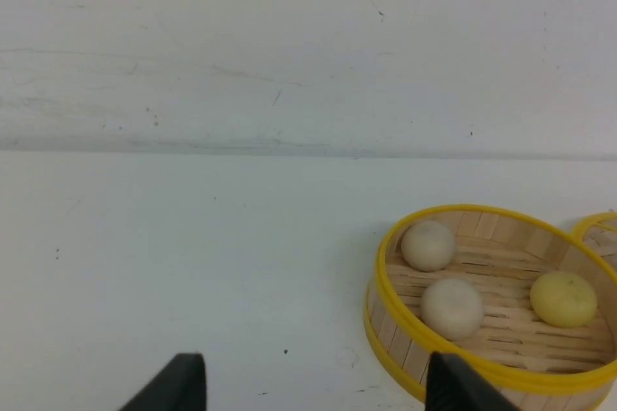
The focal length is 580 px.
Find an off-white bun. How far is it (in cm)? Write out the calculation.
Pixel: (452, 300)
Edges: (420, 309), (483, 309)
Size in the image = 483 - 420 = 63 px
Physical size ≈ 5.1 cm
Distance = focal length * physical size / size in the image = 580 * 5.1 / 63 = 47.0 cm
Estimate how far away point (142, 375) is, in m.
0.472
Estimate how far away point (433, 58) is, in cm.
73.5
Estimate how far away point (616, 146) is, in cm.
86.2
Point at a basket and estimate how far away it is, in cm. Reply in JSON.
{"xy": [544, 364], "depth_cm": 49.2}
